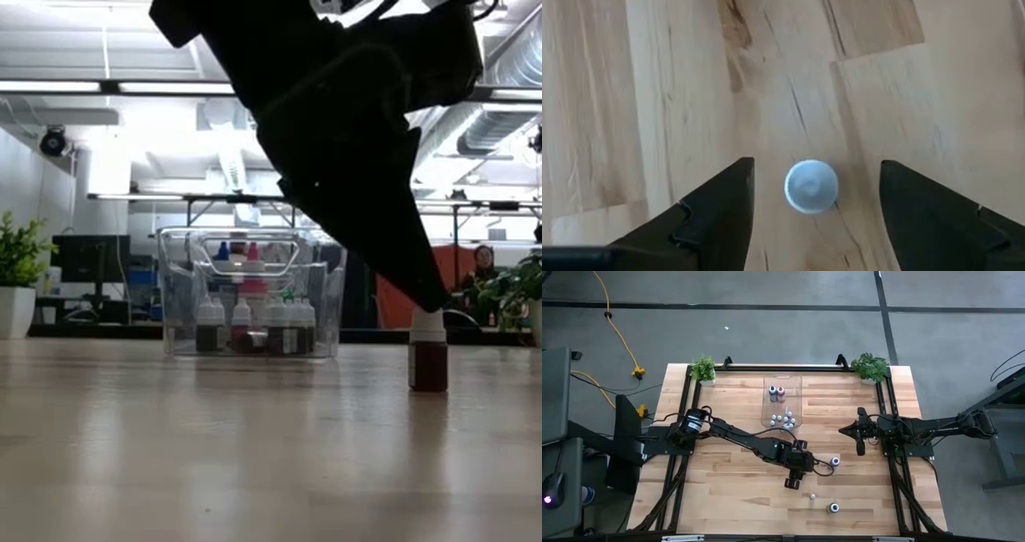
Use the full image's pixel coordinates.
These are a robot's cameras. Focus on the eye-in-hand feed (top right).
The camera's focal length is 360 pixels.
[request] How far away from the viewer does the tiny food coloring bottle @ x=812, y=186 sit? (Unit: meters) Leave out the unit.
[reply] 0.110
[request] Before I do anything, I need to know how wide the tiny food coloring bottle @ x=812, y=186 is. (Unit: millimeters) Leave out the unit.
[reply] 17
